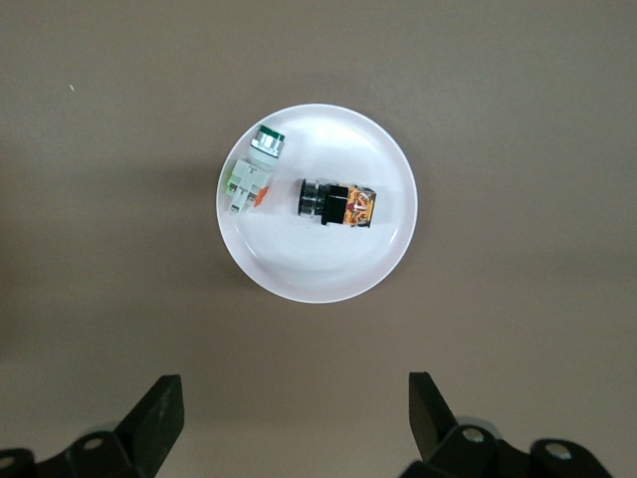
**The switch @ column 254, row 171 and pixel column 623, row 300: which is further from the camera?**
Pixel column 623, row 300 lies farther out.

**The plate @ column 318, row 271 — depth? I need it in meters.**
Depth: 0.382 m.

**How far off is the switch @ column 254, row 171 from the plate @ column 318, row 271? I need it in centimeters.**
It's about 11.8 cm.

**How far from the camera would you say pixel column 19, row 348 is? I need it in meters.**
0.421 m.

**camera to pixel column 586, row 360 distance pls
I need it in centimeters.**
39.6 cm, roughly.

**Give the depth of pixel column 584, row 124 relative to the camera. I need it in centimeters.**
About 34.1 cm.

